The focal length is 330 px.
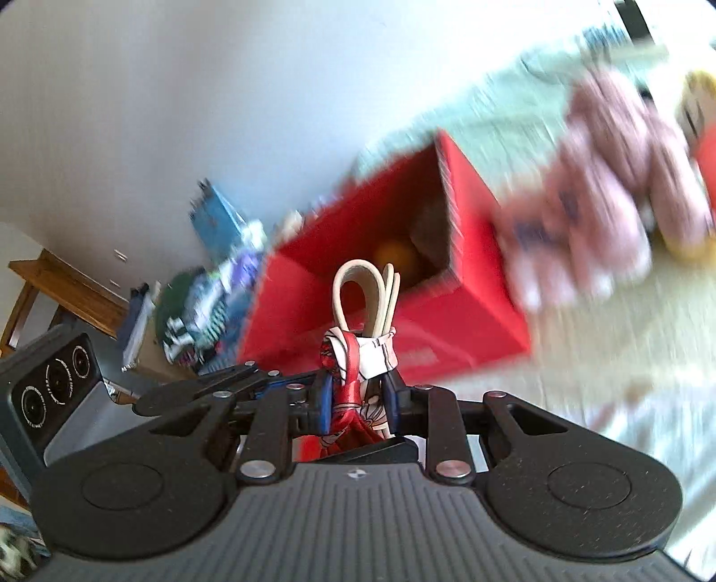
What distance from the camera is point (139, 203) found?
1019 mm

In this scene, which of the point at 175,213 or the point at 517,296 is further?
the point at 175,213

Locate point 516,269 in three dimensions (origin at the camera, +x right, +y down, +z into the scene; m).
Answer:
(0.129, -0.020, 0.253)

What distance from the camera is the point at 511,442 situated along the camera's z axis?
6.2 centimetres

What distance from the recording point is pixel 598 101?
0.496 feet

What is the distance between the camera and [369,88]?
1.931 feet

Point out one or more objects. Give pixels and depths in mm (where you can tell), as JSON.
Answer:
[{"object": "pale bedspread", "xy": [604, 358], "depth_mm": 203}, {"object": "red box", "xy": [403, 278]}]

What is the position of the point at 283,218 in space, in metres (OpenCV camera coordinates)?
(-0.229, -0.227, 0.972)

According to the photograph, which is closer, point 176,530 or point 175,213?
point 176,530

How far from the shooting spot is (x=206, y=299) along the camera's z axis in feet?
2.812

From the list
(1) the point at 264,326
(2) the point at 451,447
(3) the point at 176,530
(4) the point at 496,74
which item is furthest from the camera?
(4) the point at 496,74

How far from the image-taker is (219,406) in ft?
0.263

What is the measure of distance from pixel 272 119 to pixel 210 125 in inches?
7.10

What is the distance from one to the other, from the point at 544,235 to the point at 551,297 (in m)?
0.051

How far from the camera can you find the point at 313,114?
0.664m

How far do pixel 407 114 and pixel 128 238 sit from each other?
1.306 meters

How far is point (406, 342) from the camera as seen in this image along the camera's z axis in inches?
10.24

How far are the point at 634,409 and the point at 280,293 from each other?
408 millimetres
